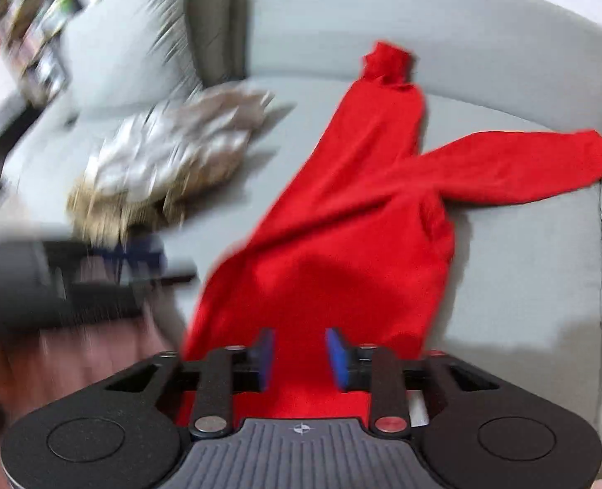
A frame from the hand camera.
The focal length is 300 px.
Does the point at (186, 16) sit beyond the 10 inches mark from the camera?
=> yes
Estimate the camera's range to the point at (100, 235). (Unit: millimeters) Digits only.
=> 343
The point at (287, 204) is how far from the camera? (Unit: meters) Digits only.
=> 0.341
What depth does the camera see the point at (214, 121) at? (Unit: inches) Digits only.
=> 17.0
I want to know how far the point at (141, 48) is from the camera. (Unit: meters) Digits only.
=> 0.593
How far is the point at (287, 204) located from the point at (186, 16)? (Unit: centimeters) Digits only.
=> 64.1
